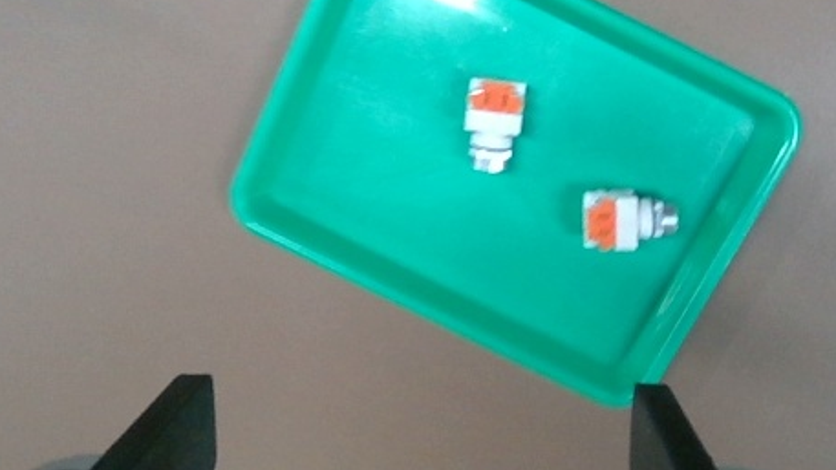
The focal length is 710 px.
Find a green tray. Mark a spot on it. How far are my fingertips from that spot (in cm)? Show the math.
Where the fingertips would meet: pixel (424, 423), depth: about 16.4 cm
Green tray: pixel (355, 176), depth: about 52.4 cm
Forward = object depth - fingertip depth = 52.4 - 16.4 = 36.0 cm
Right of the fingertips: about -7.3 cm
Down from the fingertips: about -4.7 cm
Total distance = sqrt(forward^2 + right^2 + down^2) = sqrt(36.0^2 + (-7.3)^2 + (-4.7)^2) = 37.0 cm
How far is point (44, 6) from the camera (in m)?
0.516
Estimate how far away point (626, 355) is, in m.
0.533
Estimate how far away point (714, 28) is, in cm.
48.6
